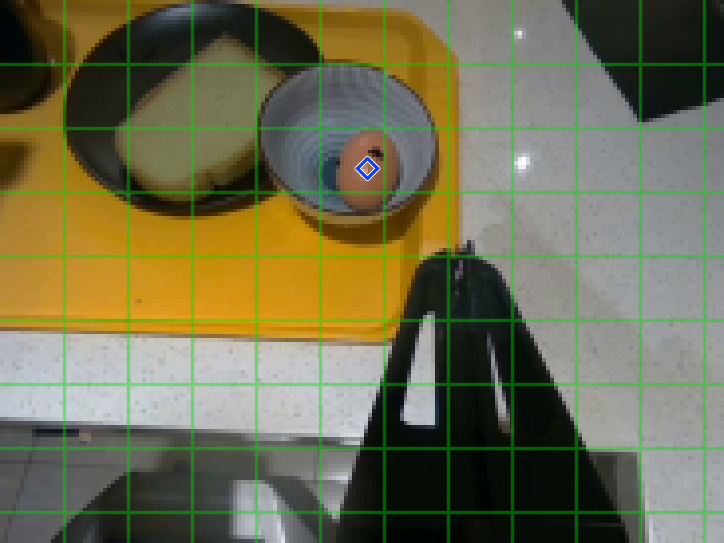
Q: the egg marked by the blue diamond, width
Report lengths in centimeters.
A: Just about 4.0 centimetres.
